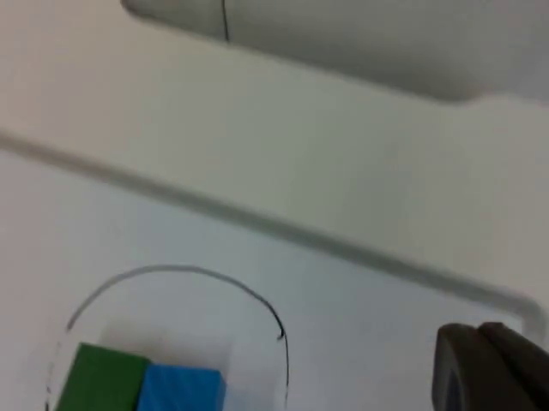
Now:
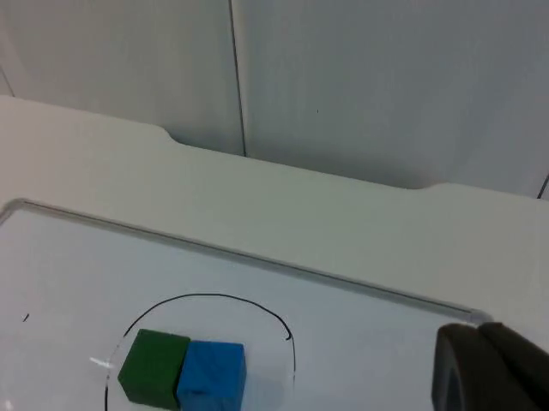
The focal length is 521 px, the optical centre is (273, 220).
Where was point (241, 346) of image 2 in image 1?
[217, 372]
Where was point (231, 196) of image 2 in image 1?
[207, 115]
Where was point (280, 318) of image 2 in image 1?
[270, 306]
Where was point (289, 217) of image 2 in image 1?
[285, 150]
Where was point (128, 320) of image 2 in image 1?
[72, 304]
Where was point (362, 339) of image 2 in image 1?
[377, 339]
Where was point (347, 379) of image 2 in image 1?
[356, 397]
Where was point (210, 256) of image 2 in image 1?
[179, 210]
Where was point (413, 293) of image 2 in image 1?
[446, 271]
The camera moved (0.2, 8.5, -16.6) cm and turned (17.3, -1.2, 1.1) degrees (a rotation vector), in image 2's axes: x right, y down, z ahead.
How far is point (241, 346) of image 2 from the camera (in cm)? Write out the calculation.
Match in image 1: (217, 372)
Lens distortion: small
Without the rotation = (217, 372) rotated by (-17.3, 1.2, -1.1) degrees = (225, 566)
Shift in y = 566 - 346 = 220 px
Pixels from centre = 566 - 220 = 346 px
Depth = (focal length * move down - pixels from centre * move ahead) / shift = (521 * 8.5 - 346 * (-16.6)) / 220 = (4428.5 - (-5743.6)) / 220 = 10172.1 / 220 = 46.2 cm
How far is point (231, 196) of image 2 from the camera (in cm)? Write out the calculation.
Match in image 1: (207, 115)
Lens distortion: small
Without the rotation = (207, 115) rotated by (-17.3, 1.2, -1.1) degrees = (219, 275)
Shift in y = 275 - 196 = 79 px
Pixels from centre = 275 - 220 = 55 px
Depth = (focal length * move down - pixels from centre * move ahead) / shift = (521 * 8.5 - 55 * (-16.6)) / 79 = (4428.5 - (-913)) / 79 = 5341.5 / 79 = 67.6 cm
